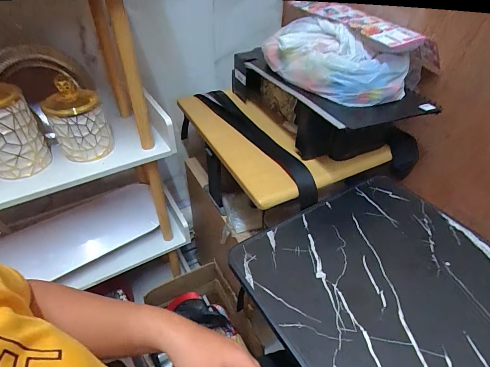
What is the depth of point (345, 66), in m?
0.563
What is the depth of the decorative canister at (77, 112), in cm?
61.6
